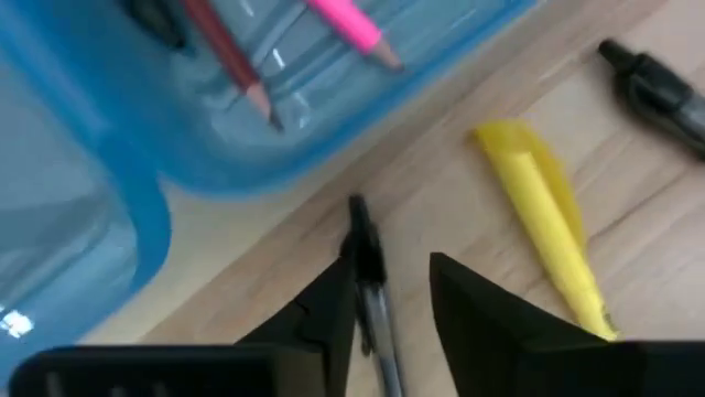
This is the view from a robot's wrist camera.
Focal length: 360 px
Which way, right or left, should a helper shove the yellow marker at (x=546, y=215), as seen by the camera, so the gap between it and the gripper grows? Right.
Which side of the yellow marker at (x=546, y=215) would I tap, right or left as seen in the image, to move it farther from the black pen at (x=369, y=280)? Left.
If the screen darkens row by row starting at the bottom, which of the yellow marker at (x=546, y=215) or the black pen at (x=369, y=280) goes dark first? The black pen.
